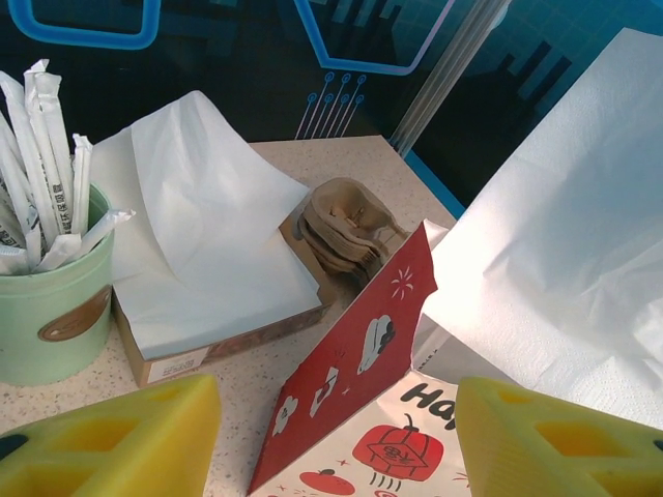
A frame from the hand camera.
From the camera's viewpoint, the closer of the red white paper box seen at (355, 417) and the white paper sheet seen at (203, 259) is the red white paper box.
